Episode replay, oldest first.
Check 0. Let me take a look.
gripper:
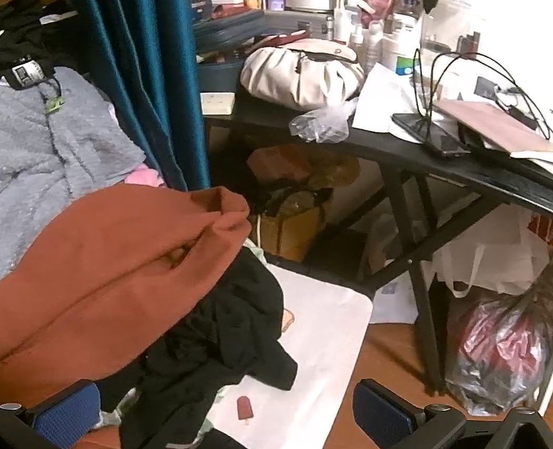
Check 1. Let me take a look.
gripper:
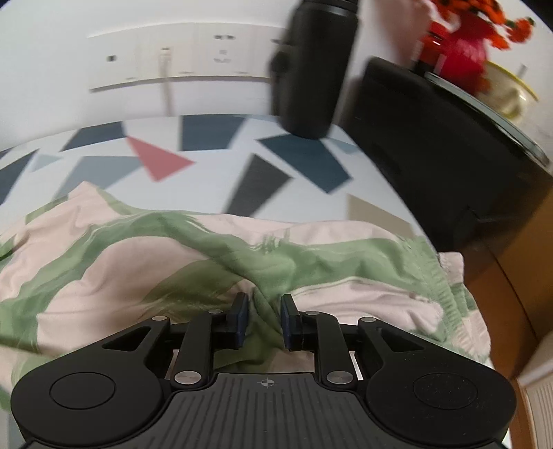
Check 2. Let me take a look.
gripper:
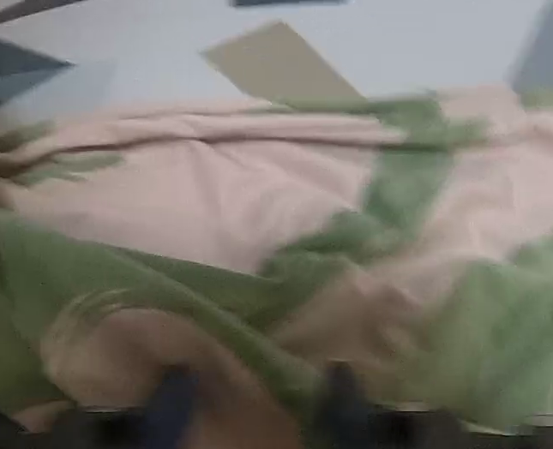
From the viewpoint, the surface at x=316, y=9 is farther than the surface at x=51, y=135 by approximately 8.4 centimetres.
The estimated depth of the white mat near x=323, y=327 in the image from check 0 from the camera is 61.9 centimetres.
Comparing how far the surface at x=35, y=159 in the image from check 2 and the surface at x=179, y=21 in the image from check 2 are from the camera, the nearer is the surface at x=35, y=159 in the image from check 2.
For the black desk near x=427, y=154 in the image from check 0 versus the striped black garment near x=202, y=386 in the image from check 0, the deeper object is the black desk.
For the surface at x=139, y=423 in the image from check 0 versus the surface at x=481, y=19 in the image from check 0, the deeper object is the surface at x=481, y=19 in the image from check 0.
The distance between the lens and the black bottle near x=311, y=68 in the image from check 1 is 27.9 centimetres.
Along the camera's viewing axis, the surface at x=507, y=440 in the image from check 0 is 6.5 centimetres out.
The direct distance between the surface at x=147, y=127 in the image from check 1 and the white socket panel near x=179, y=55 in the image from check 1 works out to 11.9 centimetres.
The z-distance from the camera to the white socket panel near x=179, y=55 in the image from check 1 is 29.0 centimetres.
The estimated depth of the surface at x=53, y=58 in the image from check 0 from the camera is 56.4 centimetres.
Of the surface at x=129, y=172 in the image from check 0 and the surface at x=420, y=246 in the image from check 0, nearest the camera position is the surface at x=129, y=172 in the image from check 0.
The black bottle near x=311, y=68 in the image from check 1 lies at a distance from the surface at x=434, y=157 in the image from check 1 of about 19.0 centimetres.
